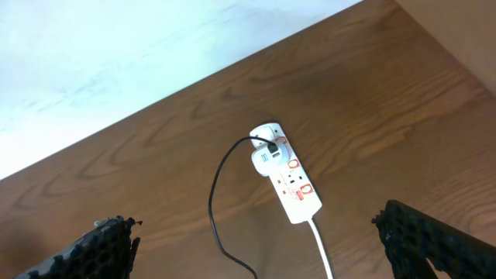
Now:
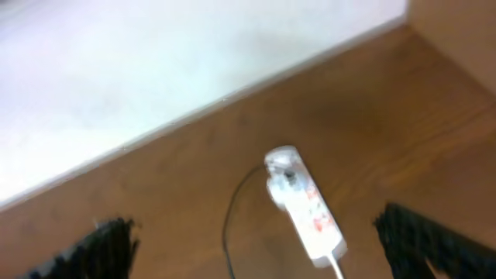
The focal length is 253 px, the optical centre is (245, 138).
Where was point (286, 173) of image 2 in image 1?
[269, 146]
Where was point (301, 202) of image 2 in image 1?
[283, 174]
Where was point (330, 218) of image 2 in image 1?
[311, 188]
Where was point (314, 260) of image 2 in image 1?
[295, 224]
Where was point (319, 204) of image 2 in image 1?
[301, 176]
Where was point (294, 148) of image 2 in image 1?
[277, 124]
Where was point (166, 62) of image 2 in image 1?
[148, 37]
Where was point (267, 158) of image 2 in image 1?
[252, 134]
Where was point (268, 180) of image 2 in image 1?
[252, 155]
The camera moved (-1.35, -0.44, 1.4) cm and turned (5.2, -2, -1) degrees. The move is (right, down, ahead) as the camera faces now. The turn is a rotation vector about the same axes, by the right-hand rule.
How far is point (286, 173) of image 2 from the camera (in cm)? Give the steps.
In image 1: (269, 146)
Lens distortion: small
With the camera's turn undone = (269, 146) rotated by (-5.2, 2, 1) degrees = (278, 170)
Shift in x = 278 - 286 = -8 px, too small to triangulate
Depth by eye ≈ 45.9 cm
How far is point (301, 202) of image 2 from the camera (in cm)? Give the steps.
In image 1: (283, 174)
Lens distortion: small
With the camera's turn undone = (283, 174) rotated by (-5.2, 2, 1) degrees = (292, 199)
Shift in x = 292 - 301 = -9 px, too small to triangulate
Depth by eye ≈ 46.8 cm
